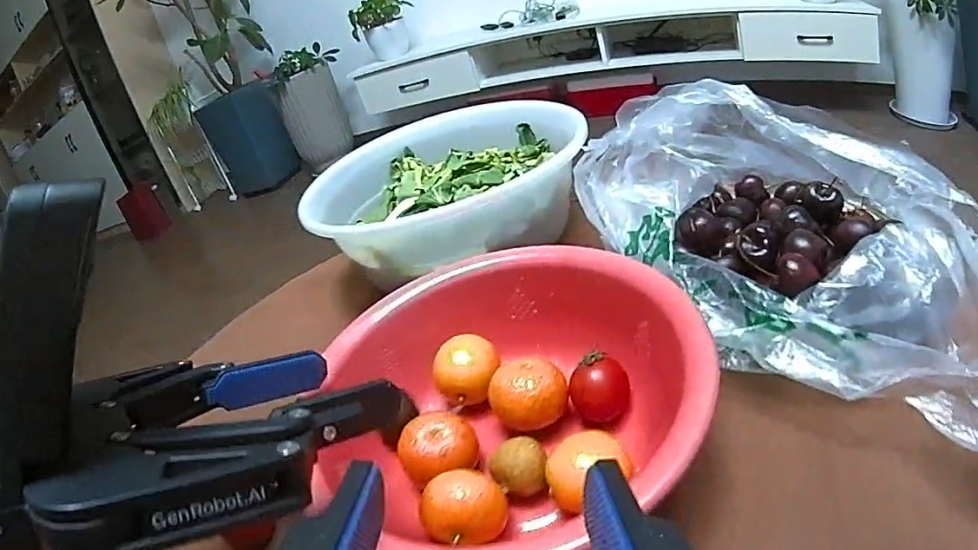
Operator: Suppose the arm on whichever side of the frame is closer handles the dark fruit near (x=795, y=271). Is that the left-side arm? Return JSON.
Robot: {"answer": "no"}
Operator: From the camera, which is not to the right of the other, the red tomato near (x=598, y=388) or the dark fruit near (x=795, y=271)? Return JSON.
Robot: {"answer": "the red tomato"}
